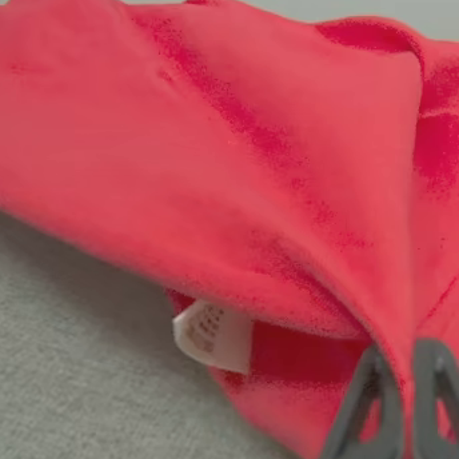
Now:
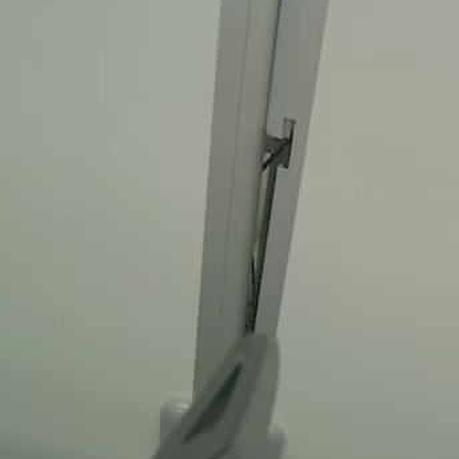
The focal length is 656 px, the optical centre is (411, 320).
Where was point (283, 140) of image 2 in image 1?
out of view
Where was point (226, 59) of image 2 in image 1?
out of view
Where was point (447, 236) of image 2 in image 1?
out of view
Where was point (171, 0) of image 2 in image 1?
out of view
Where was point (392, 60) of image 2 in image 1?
out of view
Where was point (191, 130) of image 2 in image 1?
out of view
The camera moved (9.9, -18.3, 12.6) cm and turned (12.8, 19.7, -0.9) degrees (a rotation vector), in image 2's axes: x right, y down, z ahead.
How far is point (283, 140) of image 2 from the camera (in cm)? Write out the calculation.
Same point in image 1: out of view, so can't triangulate
Estimated depth ≈ 45.0 cm
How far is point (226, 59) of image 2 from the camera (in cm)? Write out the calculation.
Same point in image 1: out of view, so can't triangulate
Estimated depth ≈ 42.8 cm
